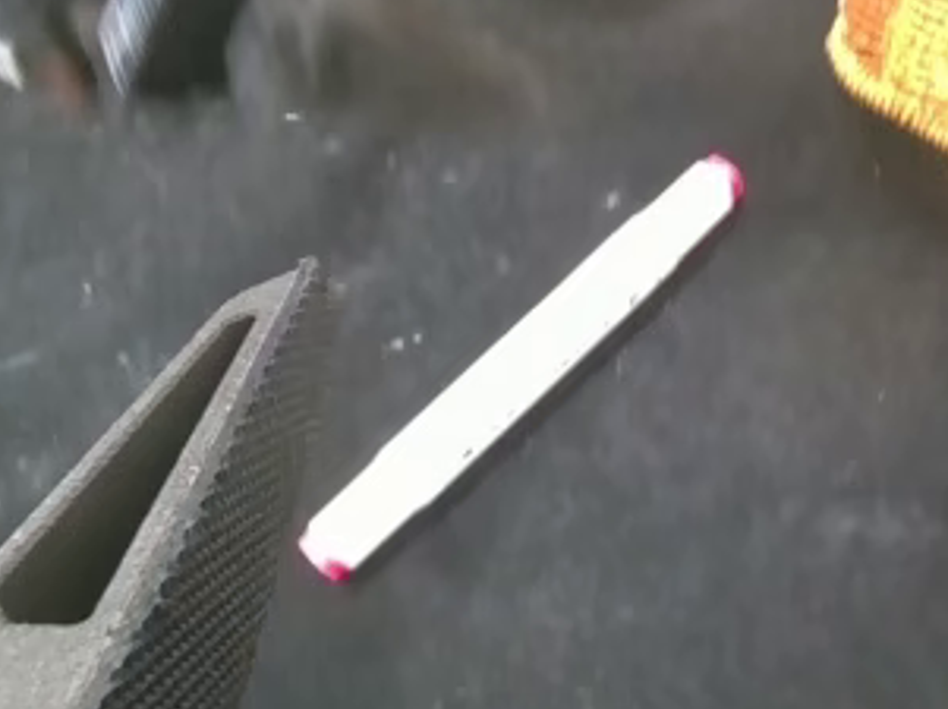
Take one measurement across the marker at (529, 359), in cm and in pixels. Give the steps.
Actual size ~ 15.0 cm
Edge pixels: (316, 561), (733, 167)
Apparent size = sqrt((733 - 316)**2 + (561 - 167)**2) = 574 px
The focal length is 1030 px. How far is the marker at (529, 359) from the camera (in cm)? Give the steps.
Distance = focal length * actual size / apparent size = 1030 * 15.0 / 574 = 26.9 cm
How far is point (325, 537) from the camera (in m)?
0.250
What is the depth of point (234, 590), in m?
0.100
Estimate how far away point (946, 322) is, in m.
0.262
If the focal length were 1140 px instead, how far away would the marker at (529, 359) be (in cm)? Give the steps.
Distance = focal length * actual size / apparent size = 1140 * 15.0 / 574 = 29.8 cm
